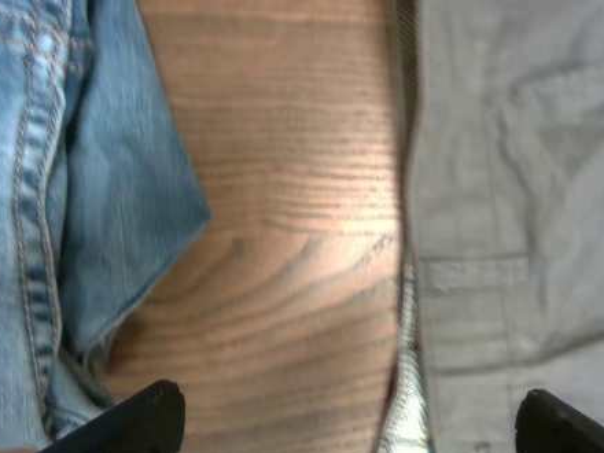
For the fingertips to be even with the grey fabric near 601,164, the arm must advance 0.130 m.
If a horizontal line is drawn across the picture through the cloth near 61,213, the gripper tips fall below it.
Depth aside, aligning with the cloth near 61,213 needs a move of 0.094 m left and 0.019 m up.
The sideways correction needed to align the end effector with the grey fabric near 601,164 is 0.115 m right.
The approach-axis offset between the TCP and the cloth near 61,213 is 0.063 m.
